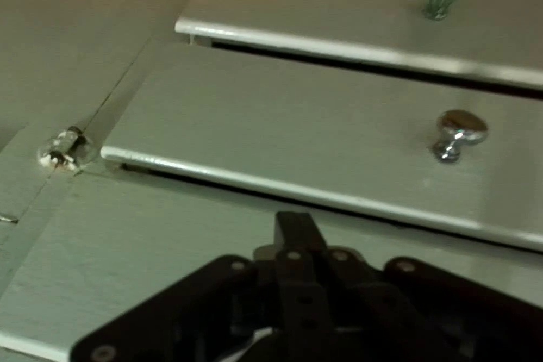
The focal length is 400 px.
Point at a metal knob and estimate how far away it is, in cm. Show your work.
Position in the image: (461, 125)
Edges: (442, 115), (464, 144)
Size in the image = √((464 − 442)² + (144 − 115)²) = 36 px
Actual size ≈ 2.3 cm
Distance from the camera = focal length × actual size ÷ size in the image = 400 × 2.3 ÷ 36 = 25.6 cm
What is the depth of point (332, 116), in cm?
28.7
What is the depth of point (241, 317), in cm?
12.3
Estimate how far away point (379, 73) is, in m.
0.34
